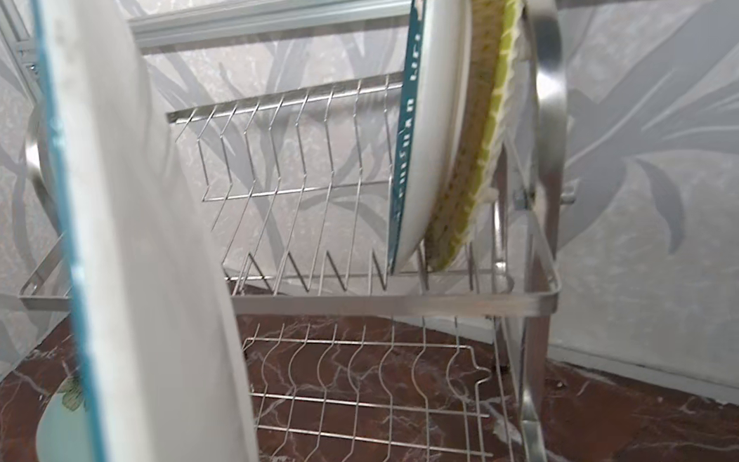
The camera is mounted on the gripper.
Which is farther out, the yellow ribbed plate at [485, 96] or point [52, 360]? point [52, 360]
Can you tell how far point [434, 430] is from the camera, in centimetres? 54.6 centimetres
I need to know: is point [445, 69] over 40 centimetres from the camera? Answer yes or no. no
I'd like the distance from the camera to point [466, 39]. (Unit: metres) 0.237 metres
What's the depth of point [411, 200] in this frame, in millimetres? 230 millimetres
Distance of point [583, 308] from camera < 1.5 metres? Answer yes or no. yes
